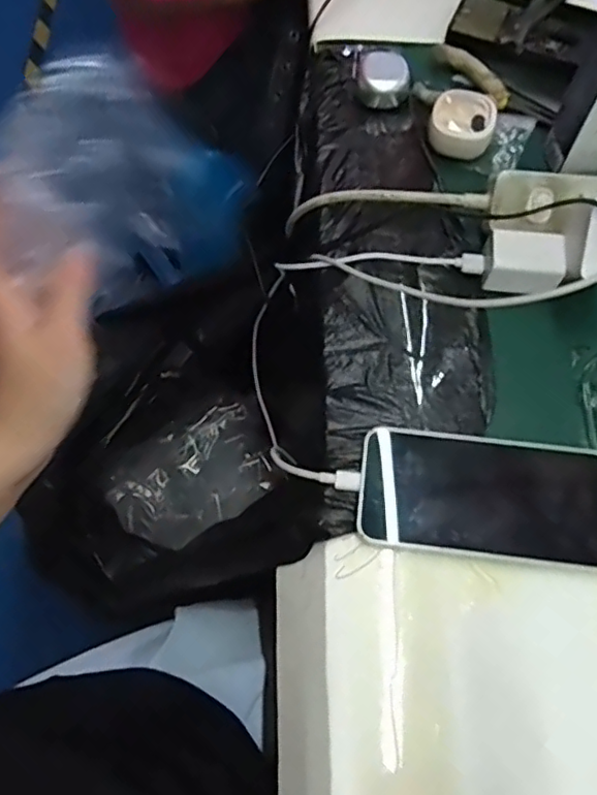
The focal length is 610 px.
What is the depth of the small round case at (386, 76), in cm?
51.3
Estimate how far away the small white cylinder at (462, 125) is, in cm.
49.6
